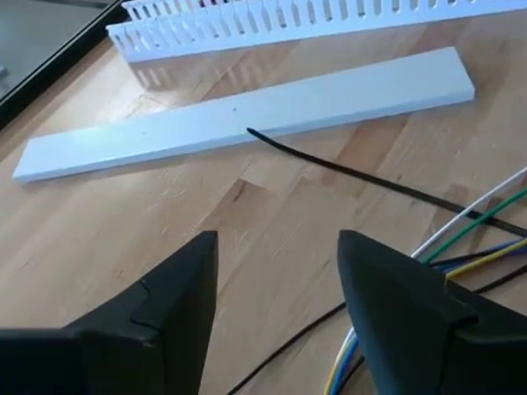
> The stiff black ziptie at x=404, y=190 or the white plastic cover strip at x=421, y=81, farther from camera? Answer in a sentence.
Of the stiff black ziptie at x=404, y=190 and the white plastic cover strip at x=421, y=81, the one sitting further away is the white plastic cover strip.
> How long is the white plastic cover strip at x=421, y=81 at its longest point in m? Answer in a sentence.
In real life, the white plastic cover strip at x=421, y=81 is about 0.395 m long.
